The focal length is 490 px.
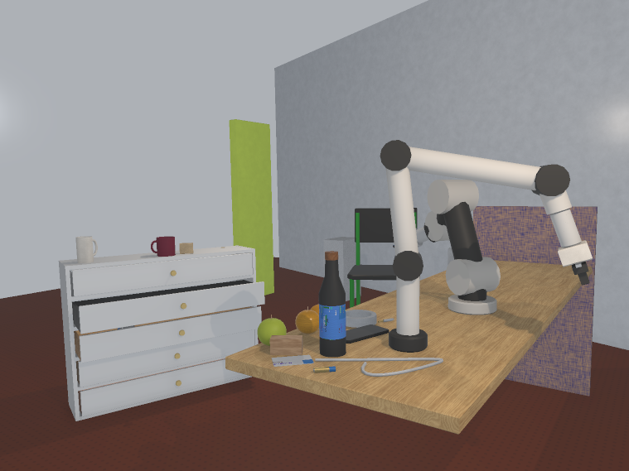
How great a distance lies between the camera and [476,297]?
1.43 m

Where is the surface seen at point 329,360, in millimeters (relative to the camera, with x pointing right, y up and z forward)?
(32, -269, 1044)

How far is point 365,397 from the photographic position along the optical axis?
88.1cm

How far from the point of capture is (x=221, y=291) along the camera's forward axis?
2.30m

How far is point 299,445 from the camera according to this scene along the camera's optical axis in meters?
1.87

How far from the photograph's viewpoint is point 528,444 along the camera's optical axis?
184.9 centimetres

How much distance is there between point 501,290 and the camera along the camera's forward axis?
5.673 ft

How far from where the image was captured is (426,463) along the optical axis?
172.7 centimetres

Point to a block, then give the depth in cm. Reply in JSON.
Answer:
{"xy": [286, 345], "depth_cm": 108.9}

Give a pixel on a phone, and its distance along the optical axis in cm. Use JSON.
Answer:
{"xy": [365, 333], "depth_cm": 122.1}

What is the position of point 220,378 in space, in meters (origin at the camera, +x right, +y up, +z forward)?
(-0.477, -0.725, 2.456)

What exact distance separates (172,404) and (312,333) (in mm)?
1321

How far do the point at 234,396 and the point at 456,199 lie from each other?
147.9 cm

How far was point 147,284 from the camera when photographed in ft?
7.29

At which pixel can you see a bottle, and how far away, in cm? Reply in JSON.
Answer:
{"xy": [332, 309], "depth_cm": 106.2}

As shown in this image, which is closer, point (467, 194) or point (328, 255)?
point (328, 255)

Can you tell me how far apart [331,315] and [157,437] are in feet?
4.20

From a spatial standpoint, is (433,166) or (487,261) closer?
(433,166)

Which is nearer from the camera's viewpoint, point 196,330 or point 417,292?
point 417,292

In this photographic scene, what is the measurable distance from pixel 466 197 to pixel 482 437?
102.1 cm
